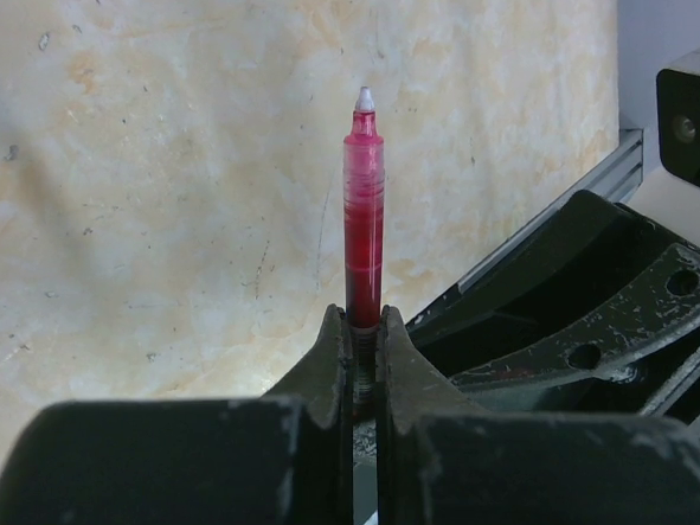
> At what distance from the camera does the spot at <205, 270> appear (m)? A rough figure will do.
approx. 0.23 m
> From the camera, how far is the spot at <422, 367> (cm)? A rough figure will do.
approx. 9 cm
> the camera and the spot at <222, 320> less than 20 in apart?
yes
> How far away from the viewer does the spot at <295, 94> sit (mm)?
approx. 245 mm
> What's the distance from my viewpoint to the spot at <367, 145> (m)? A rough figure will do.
approx. 0.10 m
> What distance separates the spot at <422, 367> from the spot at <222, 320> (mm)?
approx. 168 mm
